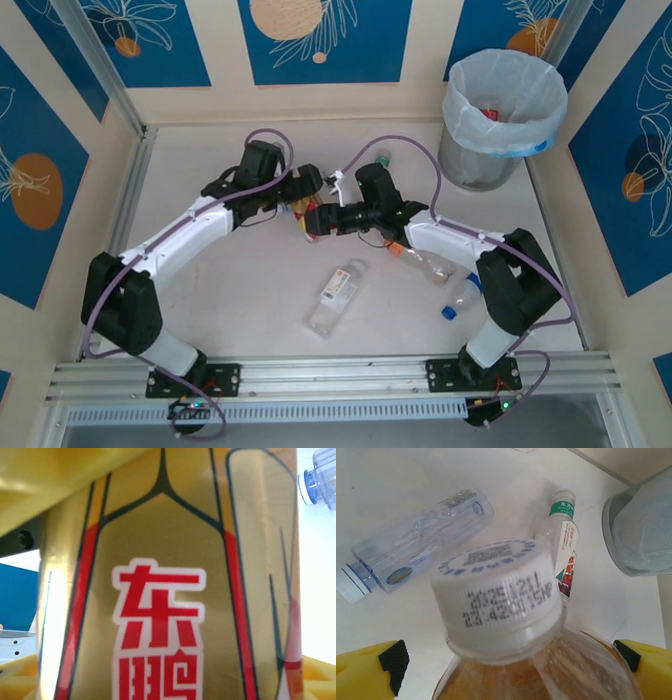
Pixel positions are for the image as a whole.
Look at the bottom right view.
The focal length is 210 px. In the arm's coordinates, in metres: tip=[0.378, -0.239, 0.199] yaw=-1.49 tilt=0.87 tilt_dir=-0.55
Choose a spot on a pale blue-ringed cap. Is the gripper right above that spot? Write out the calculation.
Pale blue-ringed cap: pixel (350, 585)
Where the gripper would land: (421, 632)
Error right in the image ≈ -0.070 m
Error up in the image ≈ 0.044 m
Image right, in the arm's axes = (cos(yaw), sin(yaw)) = (cos(-1.49), sin(-1.49)) = (0.081, -0.997)
Image up, in the arm's axes = (-sin(yaw), cos(yaw)) = (0.997, 0.081)
Move = error right * image right + error up * image up = -0.070 * (0.081, -0.997) + 0.044 * (0.997, 0.081) = (0.038, 0.073) m
Target = tip + move = (0.378, -0.239) + (0.038, 0.073) = (0.416, -0.166) m
Length of the move = sqrt(0.038^2 + 0.073^2) = 0.082 m
Lined up (within 0.02 m)? 0.082 >= 0.02, so no
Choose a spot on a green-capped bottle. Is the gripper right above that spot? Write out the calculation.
Green-capped bottle: pixel (565, 547)
Where the gripper would land: (421, 632)
Error right in the image ≈ 0.175 m
Error up in the image ≈ 0.112 m
Image right, in the arm's axes = (cos(yaw), sin(yaw)) = (cos(-1.49), sin(-1.49)) = (0.081, -0.997)
Image up, in the arm's axes = (-sin(yaw), cos(yaw)) = (0.997, 0.081)
Move = error right * image right + error up * image up = 0.175 * (0.081, -0.997) + 0.112 * (0.997, 0.081) = (0.126, -0.165) m
Target = tip + move = (0.378, -0.239) + (0.126, -0.165) = (0.504, -0.404) m
Length of the move = sqrt(0.126^2 + (-0.165)^2) = 0.208 m
Lined up (within 0.02 m)? 0.208 >= 0.02, so no
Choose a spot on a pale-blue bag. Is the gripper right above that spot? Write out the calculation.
Pale-blue bag: pixel (640, 527)
Where the gripper would land: (421, 632)
Error right in the image ≈ 0.376 m
Error up in the image ≈ 0.186 m
Image right, in the arm's axes = (cos(yaw), sin(yaw)) = (cos(-1.49), sin(-1.49)) = (0.081, -0.997)
Image up, in the arm's axes = (-sin(yaw), cos(yaw)) = (0.997, 0.081)
Move = error right * image right + error up * image up = 0.376 * (0.081, -0.997) + 0.186 * (0.997, 0.081) = (0.216, -0.360) m
Target = tip + move = (0.378, -0.239) + (0.216, -0.360) = (0.594, -0.599) m
Length of the move = sqrt(0.216^2 + (-0.360)^2) = 0.420 m
Lined up (within 0.02 m)? 0.420 >= 0.02, so no
